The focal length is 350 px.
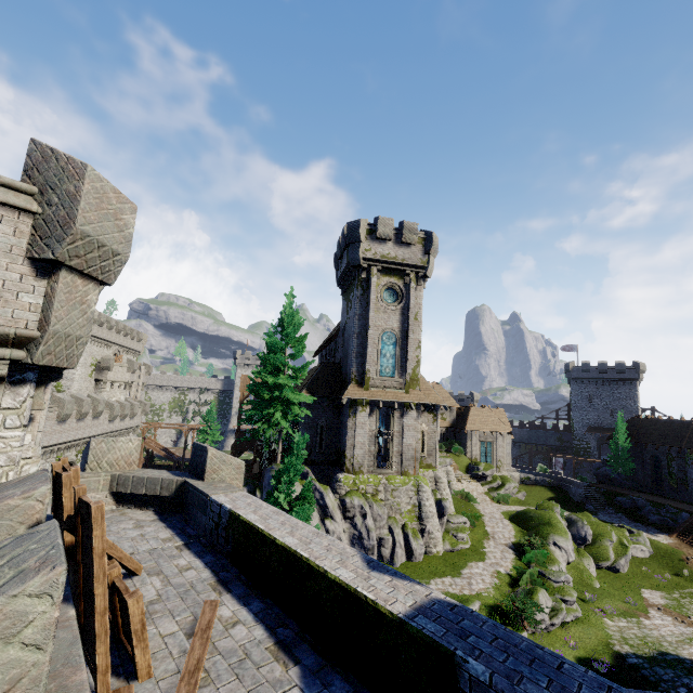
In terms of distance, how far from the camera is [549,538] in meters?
27.4

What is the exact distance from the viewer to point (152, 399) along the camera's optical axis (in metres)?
79.8

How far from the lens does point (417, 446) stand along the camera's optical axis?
27.3 metres

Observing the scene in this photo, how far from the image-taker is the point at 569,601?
21.2 metres

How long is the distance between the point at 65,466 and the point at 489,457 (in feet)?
166

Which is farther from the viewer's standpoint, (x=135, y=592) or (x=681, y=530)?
(x=681, y=530)

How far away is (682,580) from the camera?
1091 inches

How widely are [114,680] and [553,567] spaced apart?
2931cm

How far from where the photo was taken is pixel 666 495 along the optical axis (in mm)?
41781

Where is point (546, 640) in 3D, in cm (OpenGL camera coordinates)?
(1084, -1595, -1880)

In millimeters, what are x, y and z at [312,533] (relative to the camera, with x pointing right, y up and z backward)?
(-667, -3653, -6777)

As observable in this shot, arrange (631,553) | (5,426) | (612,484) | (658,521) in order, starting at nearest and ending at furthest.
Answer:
(5,426) < (631,553) < (658,521) < (612,484)

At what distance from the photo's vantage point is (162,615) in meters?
5.60

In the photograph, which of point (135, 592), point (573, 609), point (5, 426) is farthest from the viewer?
point (573, 609)

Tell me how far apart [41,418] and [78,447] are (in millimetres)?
34891

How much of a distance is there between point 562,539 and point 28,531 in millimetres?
33768

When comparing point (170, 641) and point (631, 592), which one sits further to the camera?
point (631, 592)

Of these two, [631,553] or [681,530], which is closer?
[631,553]

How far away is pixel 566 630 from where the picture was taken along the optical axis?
65.7 feet

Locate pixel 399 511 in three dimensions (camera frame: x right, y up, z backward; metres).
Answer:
(3.87, -12.16, -25.52)

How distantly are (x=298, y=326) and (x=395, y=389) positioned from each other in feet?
30.0

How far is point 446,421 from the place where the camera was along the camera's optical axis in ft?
166

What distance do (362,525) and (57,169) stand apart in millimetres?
23388
